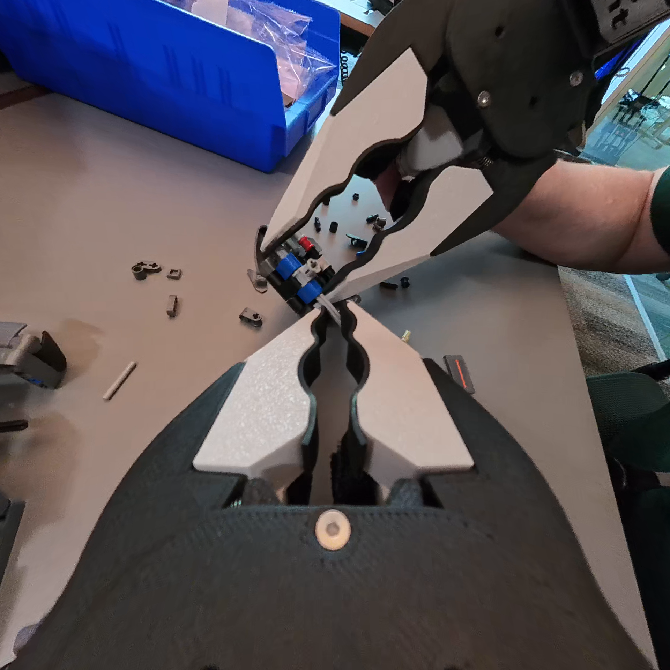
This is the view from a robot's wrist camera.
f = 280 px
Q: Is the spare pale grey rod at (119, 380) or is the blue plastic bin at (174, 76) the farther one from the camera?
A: The blue plastic bin
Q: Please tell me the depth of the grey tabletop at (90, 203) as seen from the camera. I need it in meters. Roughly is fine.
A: ~0.22 meters
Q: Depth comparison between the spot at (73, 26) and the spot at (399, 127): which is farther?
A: The spot at (73, 26)
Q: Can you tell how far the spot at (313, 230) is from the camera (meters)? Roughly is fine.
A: ~0.27 meters
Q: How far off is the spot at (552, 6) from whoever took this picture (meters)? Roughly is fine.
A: ~0.11 meters
